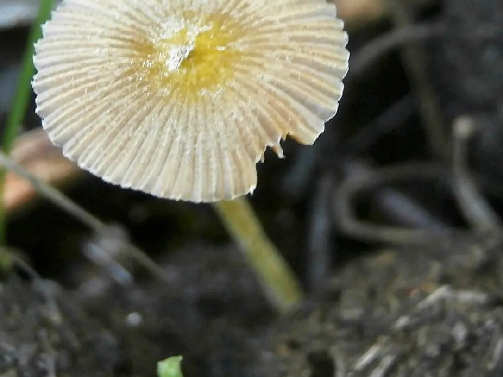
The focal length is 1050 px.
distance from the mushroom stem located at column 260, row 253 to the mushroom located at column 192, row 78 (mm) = 24
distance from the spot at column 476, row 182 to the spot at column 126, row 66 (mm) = 46
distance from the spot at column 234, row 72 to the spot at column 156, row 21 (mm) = 8
